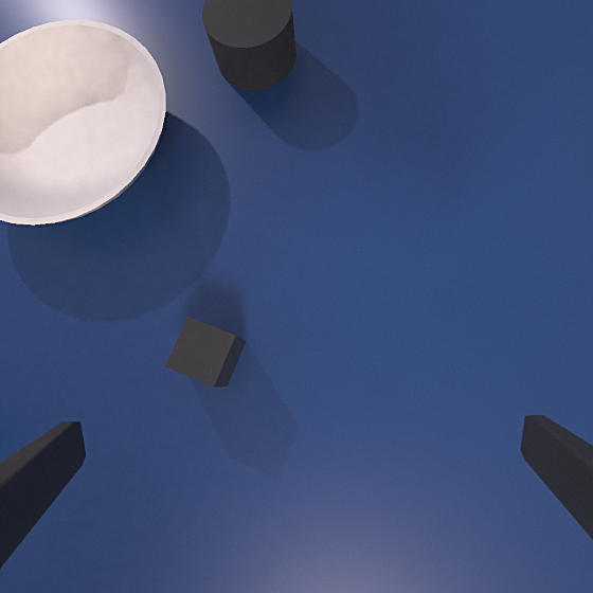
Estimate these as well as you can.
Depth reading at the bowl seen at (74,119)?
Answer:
Approx. 0.206m.
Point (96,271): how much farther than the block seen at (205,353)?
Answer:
Approx. 0.035m.
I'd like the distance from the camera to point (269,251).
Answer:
Approx. 0.186m.
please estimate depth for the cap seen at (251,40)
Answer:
Approx. 0.180m.
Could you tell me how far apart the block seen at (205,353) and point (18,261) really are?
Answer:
Approx. 0.119m.
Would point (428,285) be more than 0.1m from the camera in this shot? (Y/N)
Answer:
Y.
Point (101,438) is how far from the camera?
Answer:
Approx. 0.173m.
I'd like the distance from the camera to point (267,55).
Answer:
Approx. 0.186m.
